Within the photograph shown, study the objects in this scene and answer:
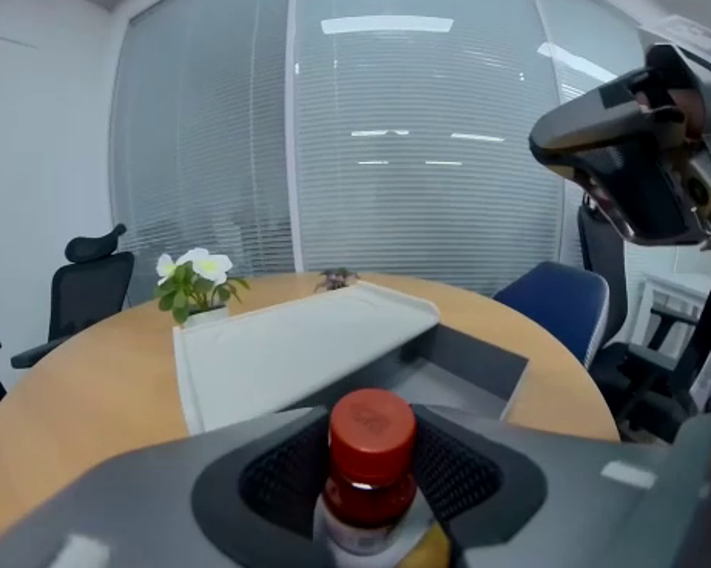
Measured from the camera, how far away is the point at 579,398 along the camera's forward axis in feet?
0.555

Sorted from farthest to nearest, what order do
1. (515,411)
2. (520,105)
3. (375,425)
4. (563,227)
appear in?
(563,227), (520,105), (515,411), (375,425)

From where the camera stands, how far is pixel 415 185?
80.9 centimetres

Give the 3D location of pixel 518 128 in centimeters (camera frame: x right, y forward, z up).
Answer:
(63.4, 70.4, 63.0)

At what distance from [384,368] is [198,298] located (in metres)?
0.268

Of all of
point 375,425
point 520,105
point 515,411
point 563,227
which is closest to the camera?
point 375,425

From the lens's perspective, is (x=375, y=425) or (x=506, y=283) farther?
(x=506, y=283)

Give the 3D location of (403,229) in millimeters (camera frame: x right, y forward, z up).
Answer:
(179, 854, 209)

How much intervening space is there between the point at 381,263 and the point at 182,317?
720mm

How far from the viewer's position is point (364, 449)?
2.82 inches

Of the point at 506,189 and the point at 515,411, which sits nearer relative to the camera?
the point at 515,411

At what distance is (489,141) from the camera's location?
0.735 m

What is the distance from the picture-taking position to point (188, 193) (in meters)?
0.872

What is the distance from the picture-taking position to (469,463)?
55 mm

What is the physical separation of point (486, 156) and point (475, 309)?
2.189 feet

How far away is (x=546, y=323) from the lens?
503mm

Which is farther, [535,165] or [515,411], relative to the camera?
[535,165]

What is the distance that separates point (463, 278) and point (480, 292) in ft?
0.324

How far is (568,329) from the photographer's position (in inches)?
17.10

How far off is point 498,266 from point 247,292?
929 millimetres

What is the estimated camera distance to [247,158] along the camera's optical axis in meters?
0.826

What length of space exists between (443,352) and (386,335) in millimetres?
86

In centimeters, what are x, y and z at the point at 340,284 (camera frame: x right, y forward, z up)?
(-3.1, 46.8, -0.1)
